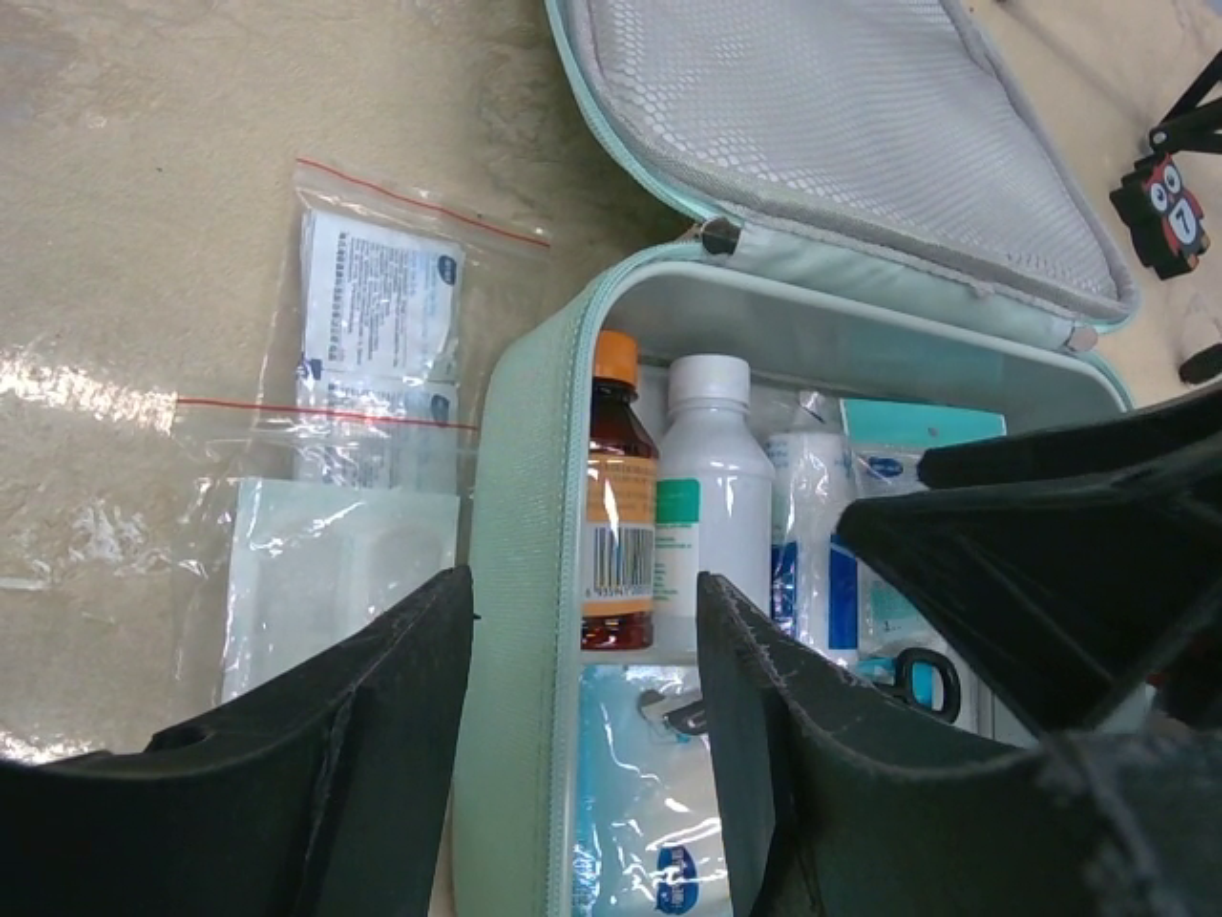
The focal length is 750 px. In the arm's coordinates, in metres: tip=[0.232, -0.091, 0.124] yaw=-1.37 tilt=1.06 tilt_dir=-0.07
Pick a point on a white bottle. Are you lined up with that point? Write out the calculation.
White bottle: at (715, 472)
Going straight down, the gripper lands at: (485, 586)
Gap right in the image: about 0.075 m
Gap up in the image: about 0.037 m
Image right, in the arm's axes = (cos(yaw), sin(yaw)) = (cos(-1.37), sin(-1.37)) = (0.199, -0.980)
Image up, in the arm's axes = (-sin(yaw), cos(yaw)) = (0.980, 0.199)
Move = gap right * image right + gap up * image up = 0.075 * (0.199, -0.980) + 0.037 * (0.980, 0.199) = (0.051, -0.066) m
Target = tip + move = (0.232, -0.091) + (0.051, -0.066) = (0.283, -0.157) m
Distance to move = sqrt(0.051^2 + (-0.066)^2) = 0.083 m
Lined up (within 0.02 m)? 0.083 >= 0.02, so no
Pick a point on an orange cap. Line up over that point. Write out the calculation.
Orange cap: at (617, 348)
Going straight down, the gripper lands at: (485, 586)
Gap right in the image: about 0.042 m
Gap up in the image: about 0.075 m
Image right, in the arm's axes = (cos(yaw), sin(yaw)) = (cos(-1.37), sin(-1.37)) = (0.199, -0.980)
Image up, in the arm's axes = (-sin(yaw), cos(yaw)) = (0.980, 0.199)
Move = gap right * image right + gap up * image up = 0.042 * (0.199, -0.980) + 0.075 * (0.980, 0.199) = (0.082, -0.026) m
Target = tip + move = (0.232, -0.091) + (0.082, -0.026) = (0.314, -0.117) m
Distance to move = sqrt(0.082^2 + (-0.026)^2) = 0.086 m
Lined up to begin with (within 0.02 m)? 0.086 >= 0.02, so no
